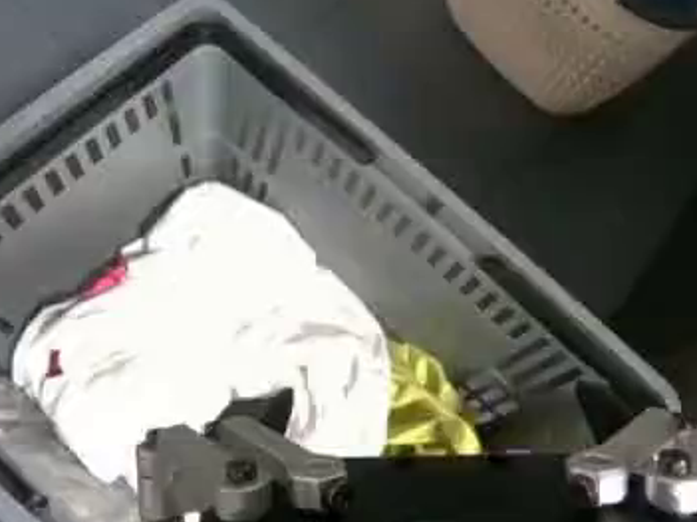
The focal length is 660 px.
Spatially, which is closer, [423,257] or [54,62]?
[423,257]

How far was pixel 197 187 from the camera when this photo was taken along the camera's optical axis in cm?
55.7

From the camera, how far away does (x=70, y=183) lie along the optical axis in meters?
0.45

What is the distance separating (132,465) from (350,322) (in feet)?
0.63

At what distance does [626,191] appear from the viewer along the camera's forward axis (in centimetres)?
73.6

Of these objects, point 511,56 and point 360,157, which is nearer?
point 360,157

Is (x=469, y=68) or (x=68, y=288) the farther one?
(x=469, y=68)

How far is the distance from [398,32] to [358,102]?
0.11m

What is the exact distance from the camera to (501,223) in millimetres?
693

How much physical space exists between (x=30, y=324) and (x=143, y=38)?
217 millimetres

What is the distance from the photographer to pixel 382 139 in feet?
1.42

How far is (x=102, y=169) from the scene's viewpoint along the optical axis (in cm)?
46.5

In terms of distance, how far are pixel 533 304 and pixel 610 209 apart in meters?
0.36

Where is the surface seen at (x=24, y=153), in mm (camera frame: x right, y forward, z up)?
(-192, 411, 65)

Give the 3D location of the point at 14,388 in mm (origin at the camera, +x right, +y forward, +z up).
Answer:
(-232, 484, -89)

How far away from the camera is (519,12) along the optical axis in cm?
65.9

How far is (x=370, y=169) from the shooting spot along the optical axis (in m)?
0.45

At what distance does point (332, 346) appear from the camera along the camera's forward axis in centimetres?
51.2

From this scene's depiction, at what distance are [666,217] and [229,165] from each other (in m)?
0.50

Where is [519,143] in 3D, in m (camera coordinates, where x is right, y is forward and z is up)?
(0.196, 0.734, 0.134)

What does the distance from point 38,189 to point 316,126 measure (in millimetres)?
178
